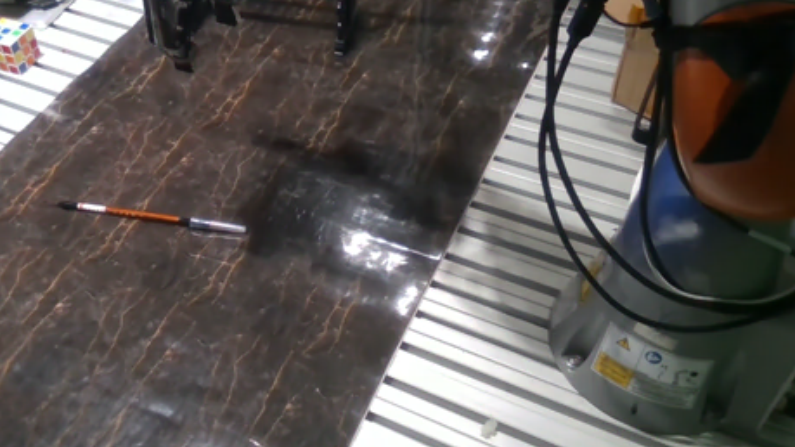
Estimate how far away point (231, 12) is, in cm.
84.7
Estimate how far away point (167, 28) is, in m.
0.736
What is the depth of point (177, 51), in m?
0.776
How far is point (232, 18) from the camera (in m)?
0.851
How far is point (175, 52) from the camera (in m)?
0.779
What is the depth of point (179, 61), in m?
0.785
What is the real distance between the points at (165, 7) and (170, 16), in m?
0.012
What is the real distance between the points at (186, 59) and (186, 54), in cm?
0.7
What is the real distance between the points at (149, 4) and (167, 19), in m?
0.021
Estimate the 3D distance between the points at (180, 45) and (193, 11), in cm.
3.8
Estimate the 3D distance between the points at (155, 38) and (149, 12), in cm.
2.7
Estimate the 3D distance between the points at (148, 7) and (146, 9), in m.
0.003
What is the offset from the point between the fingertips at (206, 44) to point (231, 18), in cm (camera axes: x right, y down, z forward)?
2.3, -3.2, 2.0
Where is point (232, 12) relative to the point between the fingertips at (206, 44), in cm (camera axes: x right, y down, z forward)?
2.6, -3.6, 1.3
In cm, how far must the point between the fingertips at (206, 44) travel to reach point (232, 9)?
4.8
